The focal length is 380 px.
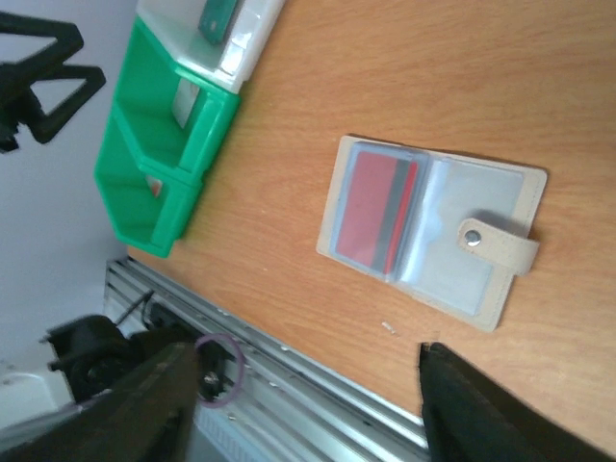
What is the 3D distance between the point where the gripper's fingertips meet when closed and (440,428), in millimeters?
34

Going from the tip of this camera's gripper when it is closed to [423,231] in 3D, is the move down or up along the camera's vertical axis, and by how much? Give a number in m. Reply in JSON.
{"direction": "up", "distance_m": 0.032}

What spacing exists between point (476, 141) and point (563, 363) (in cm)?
14.2

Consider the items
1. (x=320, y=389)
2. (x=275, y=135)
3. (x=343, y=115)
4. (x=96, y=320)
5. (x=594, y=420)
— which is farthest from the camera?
(x=96, y=320)

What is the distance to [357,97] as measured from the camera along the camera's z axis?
0.314 m

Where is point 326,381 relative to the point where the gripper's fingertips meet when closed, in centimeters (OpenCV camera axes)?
(1.9, 10.5, 24.7)

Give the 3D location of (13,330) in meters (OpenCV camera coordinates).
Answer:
(-0.499, 0.176, 0.641)

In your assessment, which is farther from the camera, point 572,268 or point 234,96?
point 234,96

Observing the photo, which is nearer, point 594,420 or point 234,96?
point 594,420

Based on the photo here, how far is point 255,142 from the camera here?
41.1 centimetres

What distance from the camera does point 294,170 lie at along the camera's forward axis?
0.367 m

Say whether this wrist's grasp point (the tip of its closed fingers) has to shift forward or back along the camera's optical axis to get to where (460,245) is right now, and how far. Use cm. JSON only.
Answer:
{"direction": "forward", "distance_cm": 14.1}

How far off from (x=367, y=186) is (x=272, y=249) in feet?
0.448

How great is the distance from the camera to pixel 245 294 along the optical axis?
422 mm

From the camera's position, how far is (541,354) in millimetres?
219

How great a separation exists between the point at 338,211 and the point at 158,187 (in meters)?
0.358

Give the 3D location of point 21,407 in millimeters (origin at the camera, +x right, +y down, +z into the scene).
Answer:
(-275, 174, 363)

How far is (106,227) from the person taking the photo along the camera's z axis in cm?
70.9

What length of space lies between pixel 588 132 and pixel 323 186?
195 millimetres

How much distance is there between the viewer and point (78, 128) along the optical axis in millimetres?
644

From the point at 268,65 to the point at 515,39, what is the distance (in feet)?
0.797

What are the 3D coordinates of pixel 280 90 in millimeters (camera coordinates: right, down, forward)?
(-25, -139, 381)

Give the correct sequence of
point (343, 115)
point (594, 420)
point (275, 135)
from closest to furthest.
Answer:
point (594, 420), point (343, 115), point (275, 135)

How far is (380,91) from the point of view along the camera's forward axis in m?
0.298

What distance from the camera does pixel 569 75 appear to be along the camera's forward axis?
0.688 ft

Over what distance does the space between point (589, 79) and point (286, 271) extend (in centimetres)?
27.4
